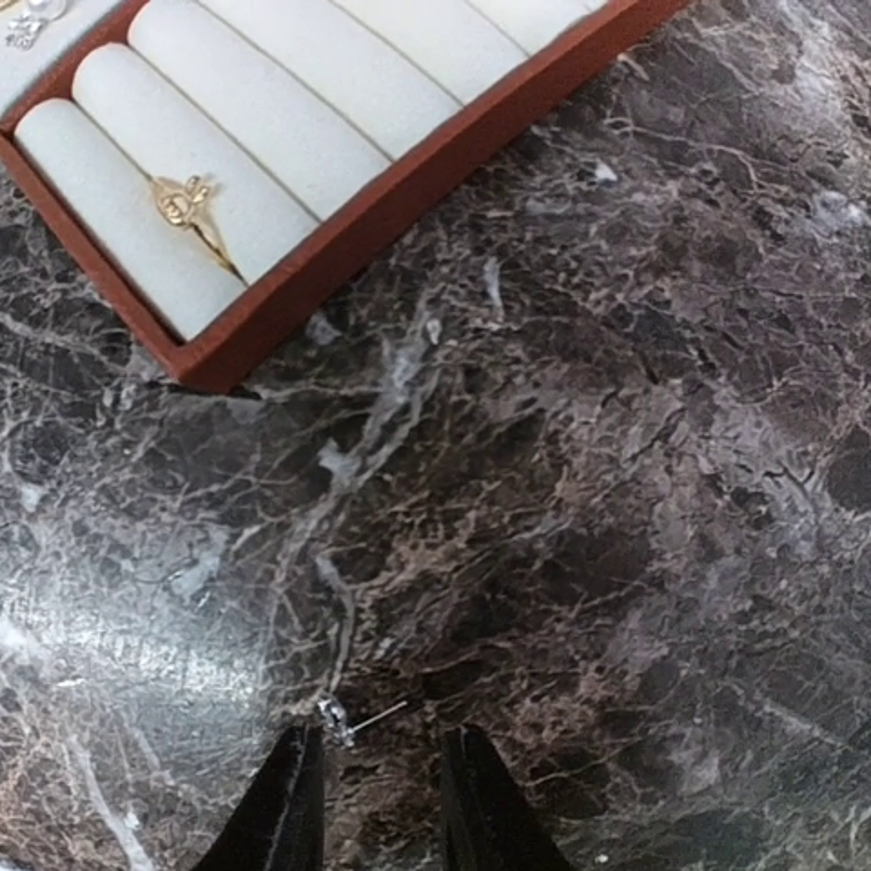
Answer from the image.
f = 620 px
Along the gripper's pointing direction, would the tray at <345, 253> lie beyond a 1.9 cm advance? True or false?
True
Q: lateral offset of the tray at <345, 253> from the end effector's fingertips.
0.6 cm to the left
